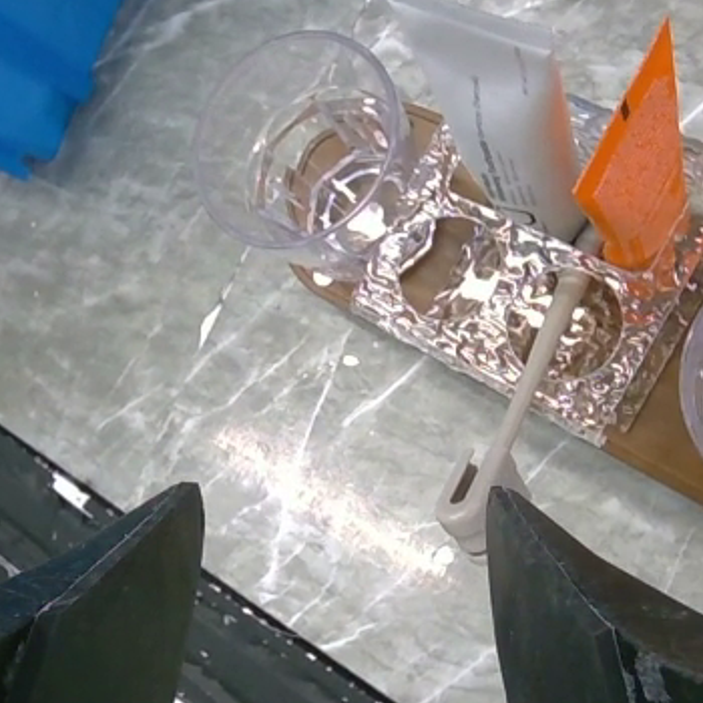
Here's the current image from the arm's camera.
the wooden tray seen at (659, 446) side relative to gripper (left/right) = right
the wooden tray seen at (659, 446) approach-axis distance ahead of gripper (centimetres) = 11.0
